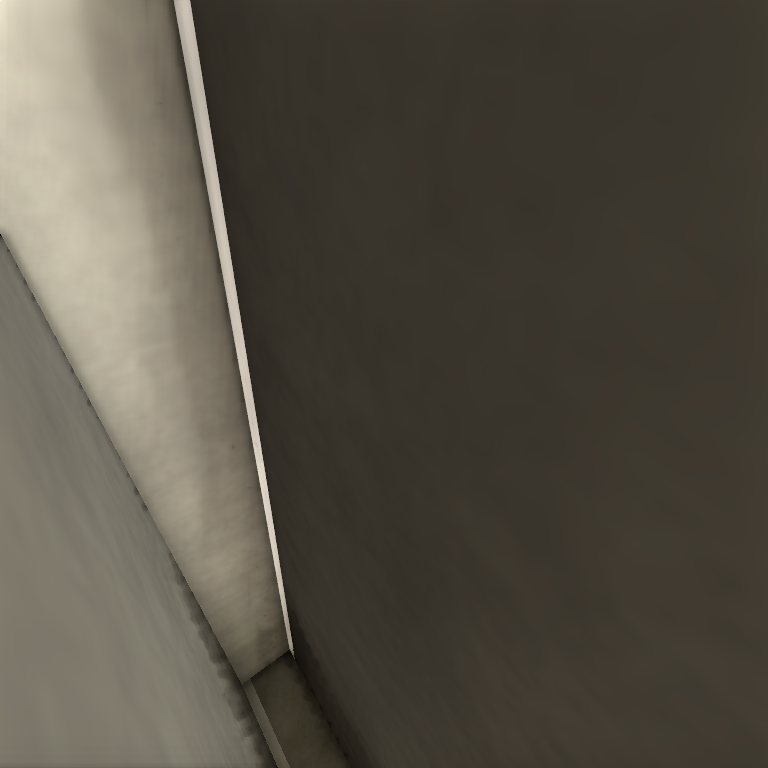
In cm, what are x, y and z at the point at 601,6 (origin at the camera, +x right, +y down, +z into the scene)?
(4.0, -7.0, 8.1)

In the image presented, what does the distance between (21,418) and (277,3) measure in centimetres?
16.6

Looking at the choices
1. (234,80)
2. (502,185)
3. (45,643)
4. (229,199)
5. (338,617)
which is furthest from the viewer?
(338,617)

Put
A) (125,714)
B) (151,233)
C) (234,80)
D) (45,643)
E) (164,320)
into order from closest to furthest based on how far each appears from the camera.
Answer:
1. (45,643)
2. (125,714)
3. (234,80)
4. (151,233)
5. (164,320)

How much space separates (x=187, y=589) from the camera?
1.701 ft

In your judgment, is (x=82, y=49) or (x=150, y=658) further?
(x=82, y=49)

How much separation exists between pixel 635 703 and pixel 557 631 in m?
0.029

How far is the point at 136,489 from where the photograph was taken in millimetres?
416

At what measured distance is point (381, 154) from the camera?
144mm

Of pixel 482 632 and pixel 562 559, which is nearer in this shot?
pixel 562 559

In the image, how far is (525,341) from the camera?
12.4cm

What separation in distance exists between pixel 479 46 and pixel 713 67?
2.07 inches

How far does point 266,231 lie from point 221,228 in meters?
0.082

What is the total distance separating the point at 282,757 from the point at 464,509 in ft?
3.426

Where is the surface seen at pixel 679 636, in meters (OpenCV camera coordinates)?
(0.080, 0.069, 0.118)

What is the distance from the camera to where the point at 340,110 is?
0.153 m

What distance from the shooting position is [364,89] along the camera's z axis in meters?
0.139

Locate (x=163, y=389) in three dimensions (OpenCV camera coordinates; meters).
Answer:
(-0.192, 0.005, 0.377)

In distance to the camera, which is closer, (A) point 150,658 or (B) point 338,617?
(A) point 150,658

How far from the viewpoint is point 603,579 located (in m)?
0.133

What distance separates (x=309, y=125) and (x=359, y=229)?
0.152ft

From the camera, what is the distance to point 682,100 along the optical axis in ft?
0.250

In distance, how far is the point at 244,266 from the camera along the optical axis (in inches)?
11.65
